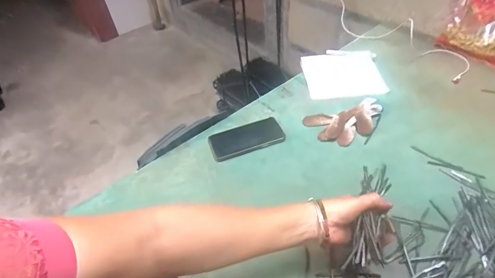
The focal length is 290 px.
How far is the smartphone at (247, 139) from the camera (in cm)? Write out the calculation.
Edge pixels: (211, 150), (281, 128)
True size across the line of sight ≈ 16.3 cm
Size in the image = √((281 − 211)² + (150 − 128)²) = 73 px
Depth = focal length × true size ÷ size in the image = 290 × 16.3 ÷ 73 = 64.8 cm
